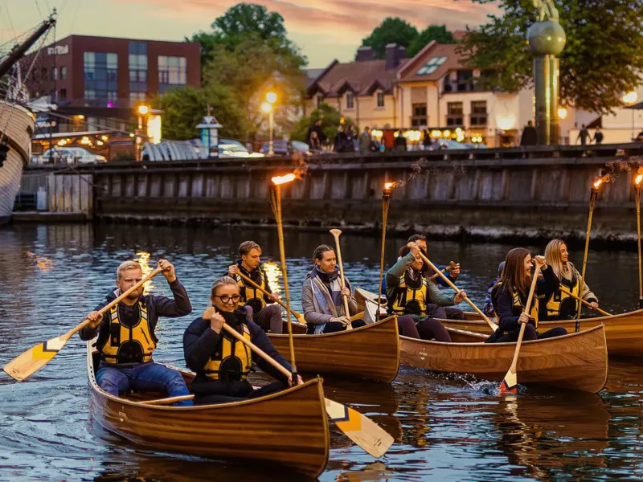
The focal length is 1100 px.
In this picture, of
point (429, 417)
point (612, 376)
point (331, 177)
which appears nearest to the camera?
point (429, 417)

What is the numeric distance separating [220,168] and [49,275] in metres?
21.9

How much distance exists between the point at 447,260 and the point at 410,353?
17.3 m

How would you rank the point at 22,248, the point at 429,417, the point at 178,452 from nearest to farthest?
the point at 178,452 < the point at 429,417 < the point at 22,248

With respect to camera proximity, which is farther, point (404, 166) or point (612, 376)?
point (404, 166)

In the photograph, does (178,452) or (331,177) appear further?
(331,177)

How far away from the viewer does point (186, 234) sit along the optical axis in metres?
46.0

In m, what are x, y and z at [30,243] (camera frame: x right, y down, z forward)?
(-10.80, 0.10, 40.79)

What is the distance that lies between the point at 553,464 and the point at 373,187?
111 feet

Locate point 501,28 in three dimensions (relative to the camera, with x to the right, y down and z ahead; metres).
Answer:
(8.24, -9.71, 50.50)

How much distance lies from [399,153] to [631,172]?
1076 cm

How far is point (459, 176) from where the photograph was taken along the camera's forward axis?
40.8 meters

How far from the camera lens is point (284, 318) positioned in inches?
711

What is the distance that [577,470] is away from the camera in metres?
10.2

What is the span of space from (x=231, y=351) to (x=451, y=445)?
8.70 feet

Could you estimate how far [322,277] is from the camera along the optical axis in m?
14.3

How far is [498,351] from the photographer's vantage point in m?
13.8

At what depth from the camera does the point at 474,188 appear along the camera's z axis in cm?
4023

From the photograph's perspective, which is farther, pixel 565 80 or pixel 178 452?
pixel 565 80

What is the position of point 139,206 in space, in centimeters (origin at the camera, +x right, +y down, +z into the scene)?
(-910, -175, 5494)

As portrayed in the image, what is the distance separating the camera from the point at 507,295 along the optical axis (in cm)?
1382

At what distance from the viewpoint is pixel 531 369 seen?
13.7 metres

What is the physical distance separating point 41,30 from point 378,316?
33054 millimetres
